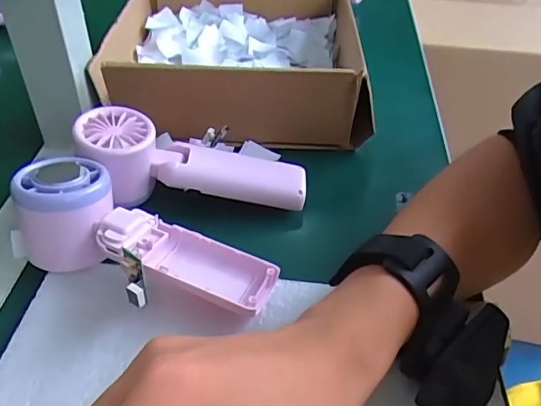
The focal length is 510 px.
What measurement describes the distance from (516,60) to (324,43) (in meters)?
0.83

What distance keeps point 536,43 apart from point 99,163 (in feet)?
3.33

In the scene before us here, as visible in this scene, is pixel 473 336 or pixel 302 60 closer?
pixel 473 336

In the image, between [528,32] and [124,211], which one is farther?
[528,32]

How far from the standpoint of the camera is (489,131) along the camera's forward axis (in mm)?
1370

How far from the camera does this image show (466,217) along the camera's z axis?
29.5cm

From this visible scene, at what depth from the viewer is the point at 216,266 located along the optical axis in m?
0.32

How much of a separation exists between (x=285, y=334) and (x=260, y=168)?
0.18 meters

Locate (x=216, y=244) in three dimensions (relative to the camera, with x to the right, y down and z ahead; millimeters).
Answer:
(-34, 26, 320)

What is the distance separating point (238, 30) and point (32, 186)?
0.30m

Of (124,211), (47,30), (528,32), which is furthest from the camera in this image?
(528,32)

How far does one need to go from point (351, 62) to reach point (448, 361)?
1.149ft

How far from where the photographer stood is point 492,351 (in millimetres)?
257

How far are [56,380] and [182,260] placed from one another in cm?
9.5

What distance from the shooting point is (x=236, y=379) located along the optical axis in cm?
18.6

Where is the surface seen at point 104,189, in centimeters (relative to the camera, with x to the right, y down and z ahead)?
(-10.3, -0.8, 32.1)

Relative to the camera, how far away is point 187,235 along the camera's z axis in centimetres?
32.5

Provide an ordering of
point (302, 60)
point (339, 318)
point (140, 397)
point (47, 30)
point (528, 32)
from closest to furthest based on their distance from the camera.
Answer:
point (140, 397), point (339, 318), point (47, 30), point (302, 60), point (528, 32)

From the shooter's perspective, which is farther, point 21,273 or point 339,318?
point 21,273

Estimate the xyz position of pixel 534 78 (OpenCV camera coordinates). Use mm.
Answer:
(665, -313, 1276)

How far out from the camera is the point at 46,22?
0.35 meters

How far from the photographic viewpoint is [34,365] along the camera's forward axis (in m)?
0.27

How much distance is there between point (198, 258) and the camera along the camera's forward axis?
319mm
